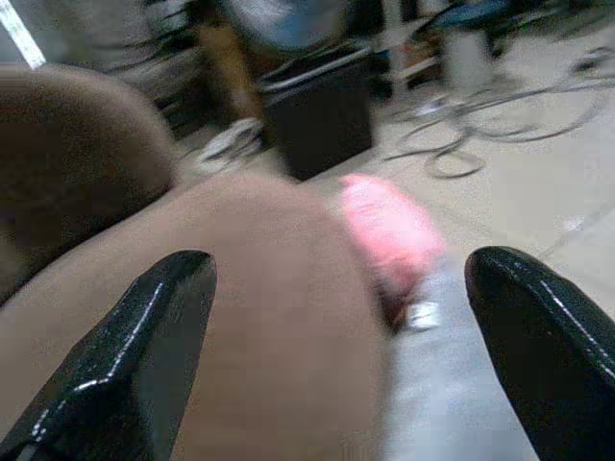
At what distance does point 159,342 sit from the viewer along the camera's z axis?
0.067m

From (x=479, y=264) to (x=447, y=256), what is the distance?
0.382 meters

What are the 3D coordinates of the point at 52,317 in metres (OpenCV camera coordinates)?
(-0.277, 0.093, 0.421)

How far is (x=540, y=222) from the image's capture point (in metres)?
0.927

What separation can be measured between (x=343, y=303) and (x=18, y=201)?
0.515 m

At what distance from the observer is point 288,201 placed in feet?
1.799

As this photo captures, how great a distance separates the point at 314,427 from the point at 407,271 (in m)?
0.198

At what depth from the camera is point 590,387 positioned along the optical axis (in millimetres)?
62

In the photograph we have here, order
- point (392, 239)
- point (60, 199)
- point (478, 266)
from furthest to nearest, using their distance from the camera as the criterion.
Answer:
point (60, 199) → point (392, 239) → point (478, 266)

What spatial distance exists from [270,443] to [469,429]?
0.134m

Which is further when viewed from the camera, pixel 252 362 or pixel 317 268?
pixel 317 268

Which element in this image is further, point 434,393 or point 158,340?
point 434,393

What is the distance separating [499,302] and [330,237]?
1.269 feet

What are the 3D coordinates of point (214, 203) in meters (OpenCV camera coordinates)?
(-0.135, -0.039, 0.557)

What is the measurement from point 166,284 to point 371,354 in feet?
0.940

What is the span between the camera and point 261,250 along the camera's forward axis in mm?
432

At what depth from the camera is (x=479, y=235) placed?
0.938 metres

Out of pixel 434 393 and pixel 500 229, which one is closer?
pixel 434 393

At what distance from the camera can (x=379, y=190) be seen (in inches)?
22.67

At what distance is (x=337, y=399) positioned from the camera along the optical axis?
0.292m

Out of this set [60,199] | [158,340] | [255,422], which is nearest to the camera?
[158,340]

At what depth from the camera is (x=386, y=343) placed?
1.170 ft

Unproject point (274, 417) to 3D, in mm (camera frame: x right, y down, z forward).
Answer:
(-25, 132, 276)
